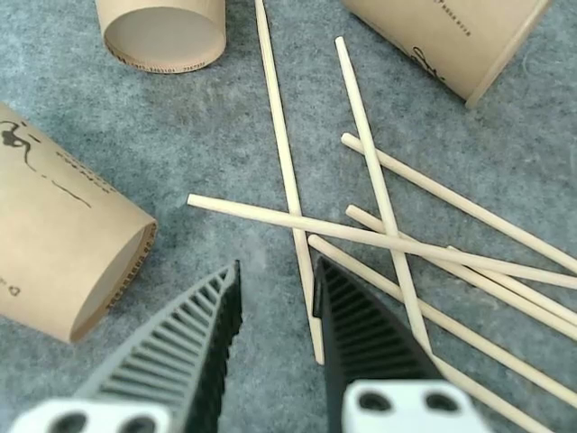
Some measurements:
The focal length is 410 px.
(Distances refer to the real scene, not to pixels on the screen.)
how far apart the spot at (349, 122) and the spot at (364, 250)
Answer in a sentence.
The direct distance between the spot at (349, 122) and the spot at (364, 250) works out to 0.067m.
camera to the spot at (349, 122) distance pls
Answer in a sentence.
In camera coordinates, the spot at (349, 122) has a depth of 0.206m.
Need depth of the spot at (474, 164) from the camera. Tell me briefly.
From the lens, the spot at (474, 164) is about 0.202m away.
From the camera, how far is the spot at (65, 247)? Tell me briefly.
The spot at (65, 247) is at a depth of 0.128m.
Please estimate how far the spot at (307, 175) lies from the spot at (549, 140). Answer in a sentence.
As the crow flies, the spot at (307, 175) to the spot at (549, 140) is 0.125m.
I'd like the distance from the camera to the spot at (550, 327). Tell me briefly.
The camera is separated from the spot at (550, 327) by 0.177m.
